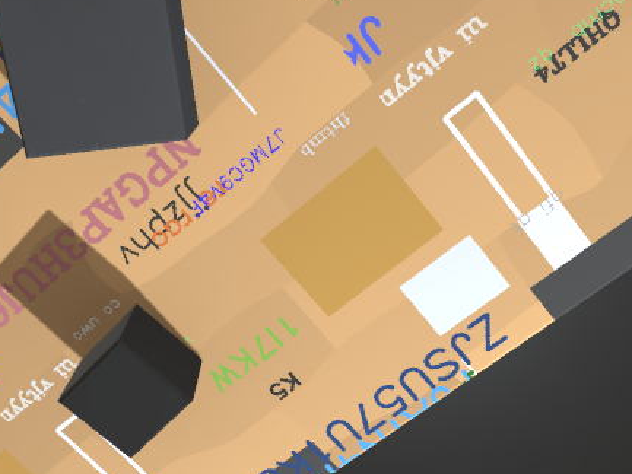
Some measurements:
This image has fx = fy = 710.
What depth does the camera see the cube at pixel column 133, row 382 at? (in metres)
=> 0.207 m
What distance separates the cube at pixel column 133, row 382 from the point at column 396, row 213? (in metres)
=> 0.096 m
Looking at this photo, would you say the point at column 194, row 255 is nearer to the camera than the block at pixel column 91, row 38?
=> No
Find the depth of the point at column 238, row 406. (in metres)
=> 0.244 m
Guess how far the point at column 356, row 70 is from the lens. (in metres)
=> 0.214 m
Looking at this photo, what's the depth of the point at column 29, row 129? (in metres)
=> 0.183 m
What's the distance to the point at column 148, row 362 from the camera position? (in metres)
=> 0.207 m
